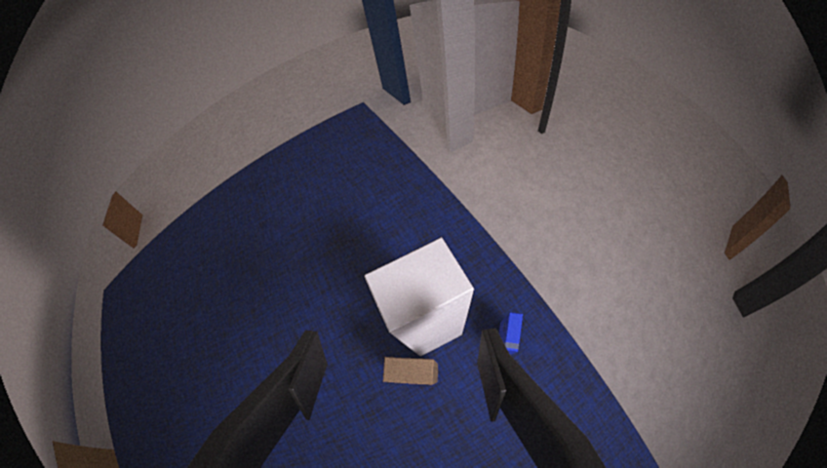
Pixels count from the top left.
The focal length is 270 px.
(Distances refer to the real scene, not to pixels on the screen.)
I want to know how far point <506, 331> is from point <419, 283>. 158 mm
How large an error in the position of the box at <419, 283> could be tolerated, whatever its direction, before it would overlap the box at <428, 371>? 11 mm
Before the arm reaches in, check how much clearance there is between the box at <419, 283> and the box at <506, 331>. 48 mm
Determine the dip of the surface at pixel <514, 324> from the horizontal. 1°
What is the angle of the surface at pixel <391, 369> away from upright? 90°
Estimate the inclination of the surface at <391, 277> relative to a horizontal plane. 0°
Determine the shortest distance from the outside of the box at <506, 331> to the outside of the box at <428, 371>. 74 mm
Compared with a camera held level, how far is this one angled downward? 59°
